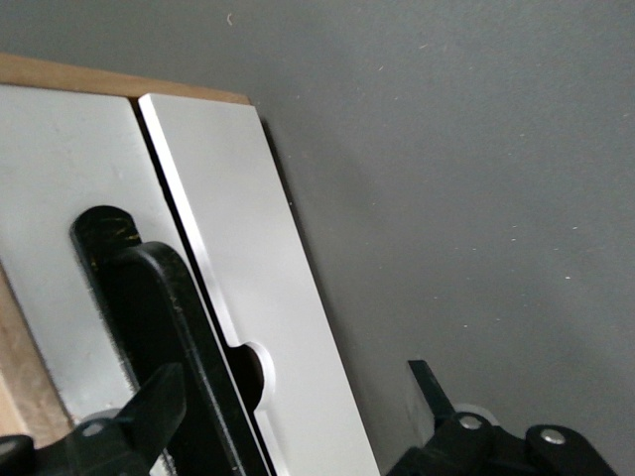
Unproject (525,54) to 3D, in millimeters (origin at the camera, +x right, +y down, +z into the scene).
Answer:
(116, -107, 215)

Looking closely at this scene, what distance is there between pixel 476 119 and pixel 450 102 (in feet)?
0.06

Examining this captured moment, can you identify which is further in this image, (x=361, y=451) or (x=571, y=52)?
(x=361, y=451)

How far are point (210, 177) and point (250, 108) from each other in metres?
0.08

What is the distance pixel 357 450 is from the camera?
265mm

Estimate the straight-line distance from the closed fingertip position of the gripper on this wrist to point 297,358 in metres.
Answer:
0.07

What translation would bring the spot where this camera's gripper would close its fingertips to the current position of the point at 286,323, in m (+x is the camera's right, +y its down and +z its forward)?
(-0.010, -0.013, 0.066)

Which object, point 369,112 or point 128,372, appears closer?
point 128,372

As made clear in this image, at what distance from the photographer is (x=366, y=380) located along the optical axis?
309 mm

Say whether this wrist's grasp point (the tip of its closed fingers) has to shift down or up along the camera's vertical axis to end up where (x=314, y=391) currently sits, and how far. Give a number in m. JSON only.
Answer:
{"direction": "down", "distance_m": 0.030}

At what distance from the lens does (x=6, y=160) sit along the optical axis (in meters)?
0.13

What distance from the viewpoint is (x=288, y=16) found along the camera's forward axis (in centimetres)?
26.4

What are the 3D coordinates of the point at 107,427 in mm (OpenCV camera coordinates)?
(-60, 53, 108)

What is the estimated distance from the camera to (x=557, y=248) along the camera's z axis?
23.3 cm

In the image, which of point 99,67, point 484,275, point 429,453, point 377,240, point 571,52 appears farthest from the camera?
point 99,67

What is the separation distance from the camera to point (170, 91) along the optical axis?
0.21 metres

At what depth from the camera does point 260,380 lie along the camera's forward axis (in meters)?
0.20

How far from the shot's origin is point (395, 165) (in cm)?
26.0

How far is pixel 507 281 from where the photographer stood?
0.25 m

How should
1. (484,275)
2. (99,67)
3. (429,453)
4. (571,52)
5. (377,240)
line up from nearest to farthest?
(429,453)
(571,52)
(484,275)
(377,240)
(99,67)

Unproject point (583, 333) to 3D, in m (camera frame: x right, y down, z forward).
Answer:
(0.165, 0.057, 0.239)

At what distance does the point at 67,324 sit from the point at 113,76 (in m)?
0.12

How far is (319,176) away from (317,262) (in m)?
0.07

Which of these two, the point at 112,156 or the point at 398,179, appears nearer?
the point at 112,156

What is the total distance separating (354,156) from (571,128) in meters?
0.13

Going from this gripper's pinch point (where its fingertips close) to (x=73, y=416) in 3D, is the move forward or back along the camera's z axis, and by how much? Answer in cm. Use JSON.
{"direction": "back", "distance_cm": 3.5}

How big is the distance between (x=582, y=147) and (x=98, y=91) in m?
0.25
